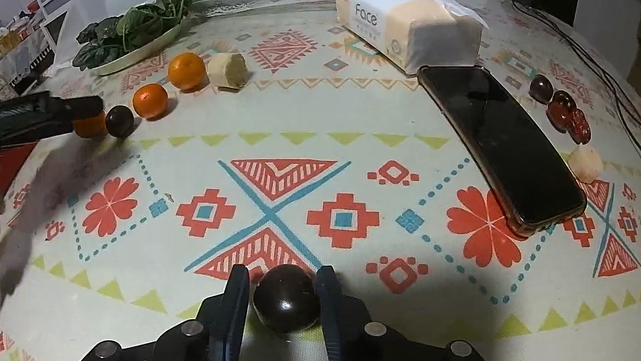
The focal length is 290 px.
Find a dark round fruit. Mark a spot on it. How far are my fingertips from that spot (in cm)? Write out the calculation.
Where the fingertips would meet: at (281, 278), depth ≈ 12.9 cm
Dark round fruit: at (285, 301), depth ≈ 10.5 cm
Forward = object depth - fingertip depth = 10.5 - 12.9 = -2.4 cm
Right of the fingertips ≈ 0.1 cm
Down from the fingertips ≈ 0.2 cm
Straight-line distance = sqrt(forward^2 + right^2 + down^2) = sqrt((-2.4)^2 + 0.1^2 + 0.2^2) = 2.4 cm
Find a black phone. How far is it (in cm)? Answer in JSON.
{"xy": [514, 165], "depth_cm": 13.1}
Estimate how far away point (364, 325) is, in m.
0.079
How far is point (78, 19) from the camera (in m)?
0.440
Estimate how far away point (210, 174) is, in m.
0.182
